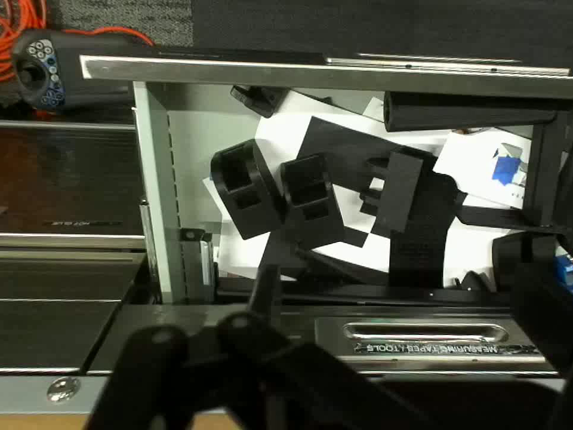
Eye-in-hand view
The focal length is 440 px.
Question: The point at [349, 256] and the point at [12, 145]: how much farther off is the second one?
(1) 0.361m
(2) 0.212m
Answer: 1

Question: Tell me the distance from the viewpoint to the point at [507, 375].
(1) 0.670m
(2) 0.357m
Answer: 2

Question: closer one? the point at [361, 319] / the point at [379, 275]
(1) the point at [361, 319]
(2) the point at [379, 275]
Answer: 1

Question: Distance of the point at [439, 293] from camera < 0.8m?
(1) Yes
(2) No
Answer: 1

